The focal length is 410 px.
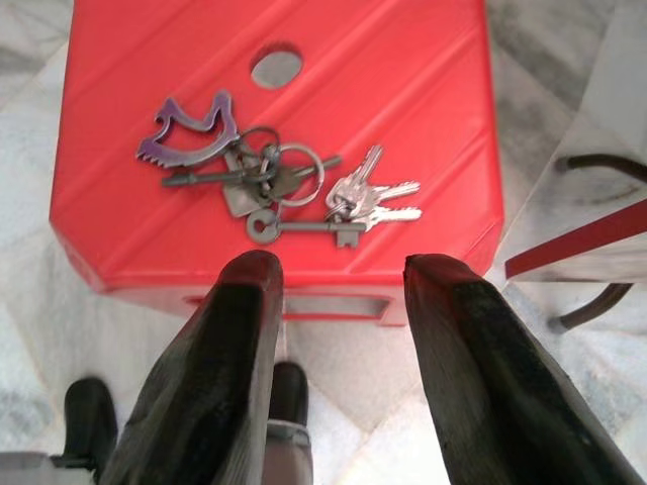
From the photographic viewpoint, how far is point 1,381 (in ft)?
2.085

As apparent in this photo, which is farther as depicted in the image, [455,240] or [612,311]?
[612,311]

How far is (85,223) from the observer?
228mm

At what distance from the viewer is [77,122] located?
23.9cm

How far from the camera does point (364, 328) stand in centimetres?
63.7

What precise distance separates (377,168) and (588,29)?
74.5 cm

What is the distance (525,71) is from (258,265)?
31.01 inches

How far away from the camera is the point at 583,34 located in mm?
722

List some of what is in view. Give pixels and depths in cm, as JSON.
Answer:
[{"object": "purple metal tag", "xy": [190, 132], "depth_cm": 23.6}]

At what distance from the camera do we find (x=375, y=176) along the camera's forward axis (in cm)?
22.9

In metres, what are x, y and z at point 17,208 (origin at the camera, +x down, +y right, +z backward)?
(-0.050, -0.516, -0.686)

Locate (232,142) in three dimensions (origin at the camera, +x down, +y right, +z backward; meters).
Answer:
(-0.053, -0.051, -0.228)

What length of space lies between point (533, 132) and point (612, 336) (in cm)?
35.4

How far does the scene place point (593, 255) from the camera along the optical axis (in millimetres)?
316

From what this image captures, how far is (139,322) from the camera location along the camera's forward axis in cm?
64.4

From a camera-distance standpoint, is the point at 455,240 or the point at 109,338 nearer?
the point at 455,240

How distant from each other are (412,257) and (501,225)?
0.153 metres
